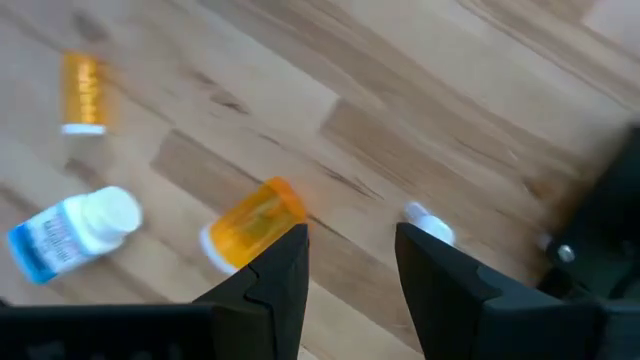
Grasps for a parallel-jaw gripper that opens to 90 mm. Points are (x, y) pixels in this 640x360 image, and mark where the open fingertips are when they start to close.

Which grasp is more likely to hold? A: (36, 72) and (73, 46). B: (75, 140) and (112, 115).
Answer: B

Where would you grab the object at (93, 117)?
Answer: [[57, 132], [121, 112]]

